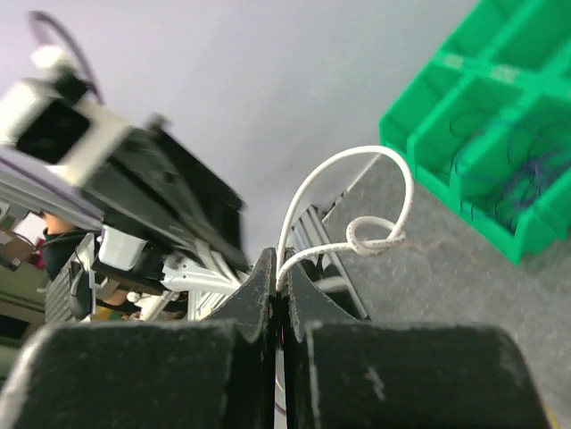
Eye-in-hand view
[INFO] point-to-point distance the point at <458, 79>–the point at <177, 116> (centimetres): 51.3
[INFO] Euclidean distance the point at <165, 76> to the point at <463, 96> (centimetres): 51.7
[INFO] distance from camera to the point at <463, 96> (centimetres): 52.1
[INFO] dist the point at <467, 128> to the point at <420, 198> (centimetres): 13.2
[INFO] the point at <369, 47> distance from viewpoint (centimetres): 69.3
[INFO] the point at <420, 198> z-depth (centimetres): 59.1
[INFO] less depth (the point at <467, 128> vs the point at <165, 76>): point at <467, 128>
